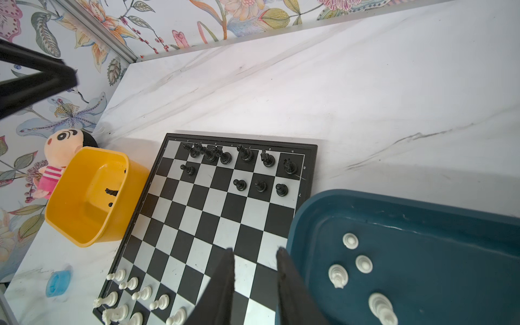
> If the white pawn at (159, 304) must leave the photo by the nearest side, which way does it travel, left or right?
left
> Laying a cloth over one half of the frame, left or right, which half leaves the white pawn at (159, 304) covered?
left
